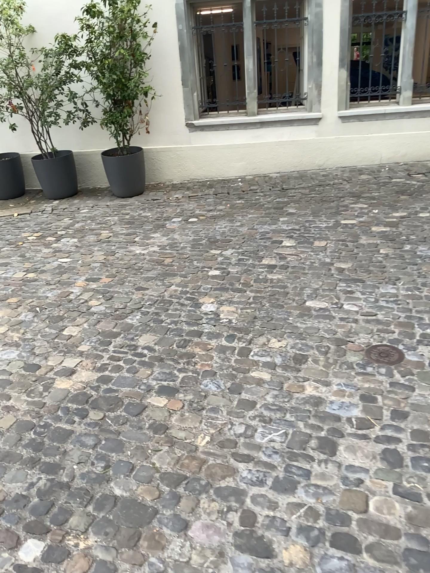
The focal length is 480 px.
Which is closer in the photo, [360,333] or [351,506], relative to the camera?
[351,506]

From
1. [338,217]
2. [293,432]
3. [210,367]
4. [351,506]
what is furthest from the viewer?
[338,217]

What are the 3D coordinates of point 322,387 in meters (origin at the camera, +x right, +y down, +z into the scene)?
(0.51, 0.51, 2.26)

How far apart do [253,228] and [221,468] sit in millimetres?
2860

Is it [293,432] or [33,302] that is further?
[33,302]

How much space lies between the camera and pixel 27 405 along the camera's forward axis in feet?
7.82

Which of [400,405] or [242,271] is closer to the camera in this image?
[400,405]

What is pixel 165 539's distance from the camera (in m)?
1.62

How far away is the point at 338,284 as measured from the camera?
3.22 metres

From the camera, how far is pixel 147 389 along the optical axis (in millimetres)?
2398

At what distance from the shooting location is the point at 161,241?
4395mm

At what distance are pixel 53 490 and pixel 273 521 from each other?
0.86 m

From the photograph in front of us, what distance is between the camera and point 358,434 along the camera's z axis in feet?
6.45

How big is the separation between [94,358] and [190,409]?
771mm

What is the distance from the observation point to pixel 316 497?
1.72m

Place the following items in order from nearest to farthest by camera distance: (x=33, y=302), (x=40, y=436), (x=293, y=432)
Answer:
1. (x=293, y=432)
2. (x=40, y=436)
3. (x=33, y=302)

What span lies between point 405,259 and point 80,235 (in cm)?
311

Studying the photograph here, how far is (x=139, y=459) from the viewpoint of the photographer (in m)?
1.98

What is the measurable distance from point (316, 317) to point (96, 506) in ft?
5.31

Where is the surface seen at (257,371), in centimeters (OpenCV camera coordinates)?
(22, 47, 243)

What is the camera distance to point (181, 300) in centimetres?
326

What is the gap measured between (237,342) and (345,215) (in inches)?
93.3

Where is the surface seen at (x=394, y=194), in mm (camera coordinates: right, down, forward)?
(1872, -889, 4953)
